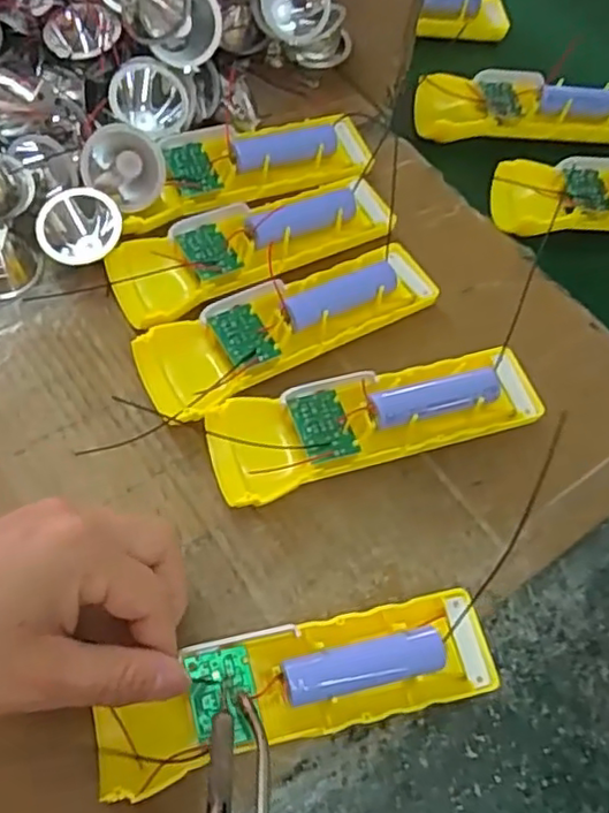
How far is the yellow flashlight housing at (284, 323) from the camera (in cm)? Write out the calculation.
Edge pixels: (142, 387), (412, 255)
Real span ≈ 15.3 cm
Apparent span = sqrt((412 - 142)^2 + (387 - 255)^2) = 301 px
Focal length ≈ 700 px
Depth = focal length * real span / apparent span = 700 * 15.3 / 301 = 35.6 cm
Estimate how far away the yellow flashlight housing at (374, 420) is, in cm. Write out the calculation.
Edge pixels: (210, 464), (522, 369)
Real span ≈ 15.2 cm
Apparent span = sqrt((522 - 210)^2 + (464 - 369)^2) = 326 px
Depth = focal length * real span / apparent span = 700 * 15.2 / 326 = 32.6 cm
